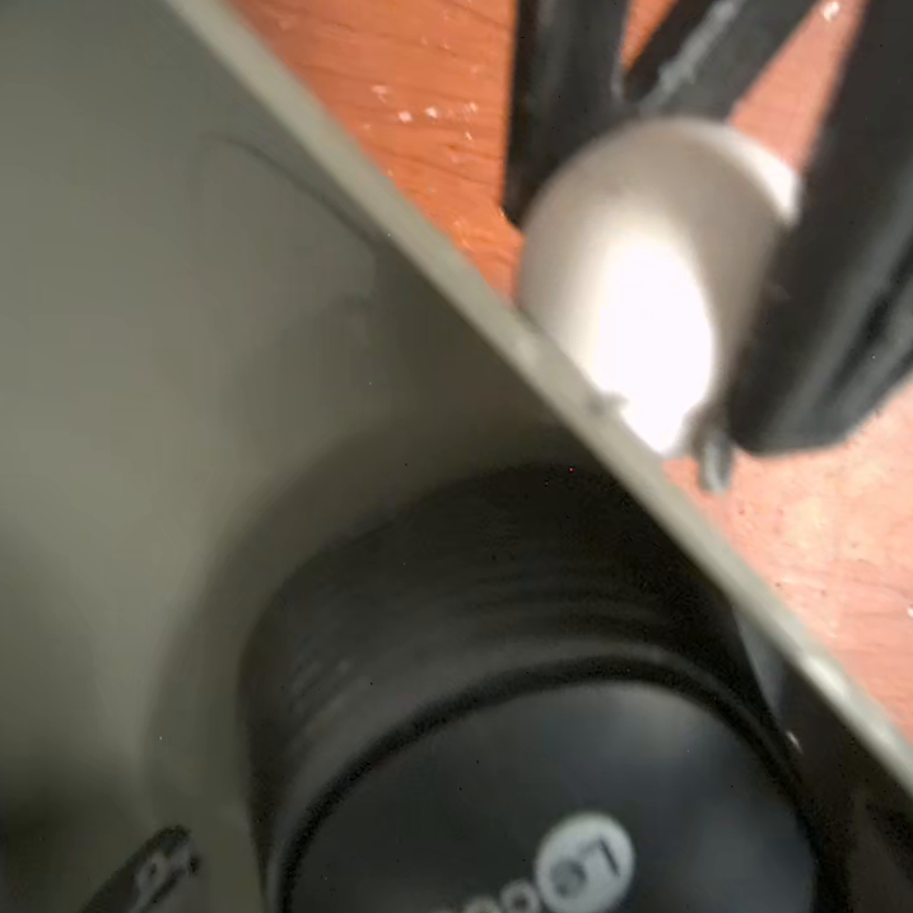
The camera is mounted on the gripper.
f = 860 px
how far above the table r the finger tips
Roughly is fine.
16 centimeters
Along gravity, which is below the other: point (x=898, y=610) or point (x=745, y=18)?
point (x=898, y=610)
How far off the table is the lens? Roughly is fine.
25 centimeters
